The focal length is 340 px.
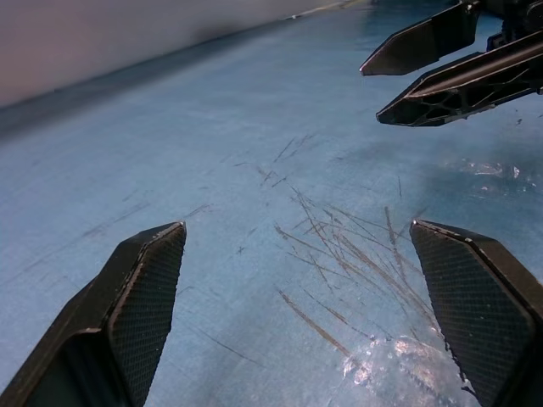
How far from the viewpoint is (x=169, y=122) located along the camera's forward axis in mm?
369

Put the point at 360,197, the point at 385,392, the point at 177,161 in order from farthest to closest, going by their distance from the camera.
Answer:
1. the point at 177,161
2. the point at 360,197
3. the point at 385,392

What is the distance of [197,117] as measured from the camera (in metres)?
0.37

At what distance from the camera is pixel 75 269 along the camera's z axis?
19.9 centimetres

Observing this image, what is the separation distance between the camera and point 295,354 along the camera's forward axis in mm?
138

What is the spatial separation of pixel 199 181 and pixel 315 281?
133 millimetres

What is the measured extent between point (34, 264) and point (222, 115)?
22.7 centimetres

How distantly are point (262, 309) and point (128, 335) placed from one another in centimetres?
9.7

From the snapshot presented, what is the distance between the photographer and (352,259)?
6.86 inches

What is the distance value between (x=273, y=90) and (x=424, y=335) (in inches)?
13.40

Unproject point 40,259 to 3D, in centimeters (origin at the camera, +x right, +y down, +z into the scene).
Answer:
(-14.5, 3.4, 21.1)

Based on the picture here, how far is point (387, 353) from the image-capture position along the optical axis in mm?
133

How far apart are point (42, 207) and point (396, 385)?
0.27 metres

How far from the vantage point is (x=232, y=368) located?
5.41 inches

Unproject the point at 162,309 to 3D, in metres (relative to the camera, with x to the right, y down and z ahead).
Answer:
(-0.027, 0.026, 0.085)

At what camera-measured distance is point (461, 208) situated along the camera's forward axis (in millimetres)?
195

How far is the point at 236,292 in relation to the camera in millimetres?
168

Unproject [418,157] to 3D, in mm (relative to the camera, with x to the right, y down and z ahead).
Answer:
(107, -35, 243)

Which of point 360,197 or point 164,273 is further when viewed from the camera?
point 360,197

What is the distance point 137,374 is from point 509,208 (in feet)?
0.68

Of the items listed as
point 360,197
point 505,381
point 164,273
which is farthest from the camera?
point 360,197

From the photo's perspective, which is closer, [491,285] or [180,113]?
[491,285]

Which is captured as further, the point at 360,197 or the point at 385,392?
the point at 360,197
